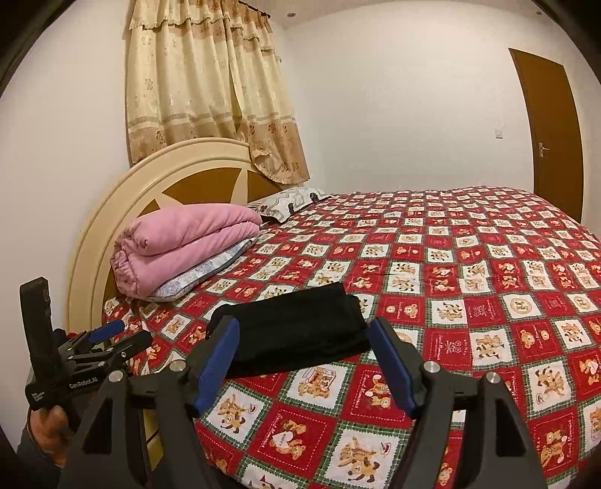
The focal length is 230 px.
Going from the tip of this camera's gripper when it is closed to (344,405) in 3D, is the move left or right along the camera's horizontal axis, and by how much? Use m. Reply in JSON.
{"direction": "right", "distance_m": 0.056}

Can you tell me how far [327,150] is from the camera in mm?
2336

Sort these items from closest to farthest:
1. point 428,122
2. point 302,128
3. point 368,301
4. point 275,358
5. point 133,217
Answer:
point 275,358
point 368,301
point 133,217
point 428,122
point 302,128

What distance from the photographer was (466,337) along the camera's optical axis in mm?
304

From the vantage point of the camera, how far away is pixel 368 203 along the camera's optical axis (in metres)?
1.234

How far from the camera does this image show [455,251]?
1.870 ft

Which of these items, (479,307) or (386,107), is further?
(386,107)

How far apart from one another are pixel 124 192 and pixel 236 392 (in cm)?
93.0

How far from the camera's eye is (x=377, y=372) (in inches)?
11.70

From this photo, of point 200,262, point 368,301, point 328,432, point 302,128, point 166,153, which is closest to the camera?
point 328,432

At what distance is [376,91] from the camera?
71.61 inches

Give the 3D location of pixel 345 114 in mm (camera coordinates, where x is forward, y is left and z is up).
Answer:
(2069, -448, 1524)

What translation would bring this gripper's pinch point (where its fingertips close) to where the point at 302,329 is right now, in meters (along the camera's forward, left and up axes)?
(0.236, 0.002, -0.079)

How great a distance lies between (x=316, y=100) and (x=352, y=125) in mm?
508

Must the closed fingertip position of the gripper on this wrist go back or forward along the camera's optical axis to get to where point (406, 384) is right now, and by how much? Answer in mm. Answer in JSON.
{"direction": "back", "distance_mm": 63}

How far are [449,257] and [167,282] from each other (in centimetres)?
81.3

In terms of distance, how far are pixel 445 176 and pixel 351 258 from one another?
1.995m

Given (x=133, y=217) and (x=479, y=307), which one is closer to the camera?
(x=479, y=307)

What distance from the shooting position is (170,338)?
1.511 ft

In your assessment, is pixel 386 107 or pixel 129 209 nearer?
pixel 129 209

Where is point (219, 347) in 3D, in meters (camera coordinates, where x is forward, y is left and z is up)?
(0.088, 0.035, -0.037)

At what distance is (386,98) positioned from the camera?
1814 mm

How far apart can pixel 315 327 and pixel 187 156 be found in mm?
1098

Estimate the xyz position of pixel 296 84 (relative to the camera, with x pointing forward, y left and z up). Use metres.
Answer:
(2.100, 0.065, 1.988)

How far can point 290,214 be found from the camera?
122.8cm

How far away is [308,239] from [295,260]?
14.7 cm

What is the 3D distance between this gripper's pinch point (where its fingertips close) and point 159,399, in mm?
89
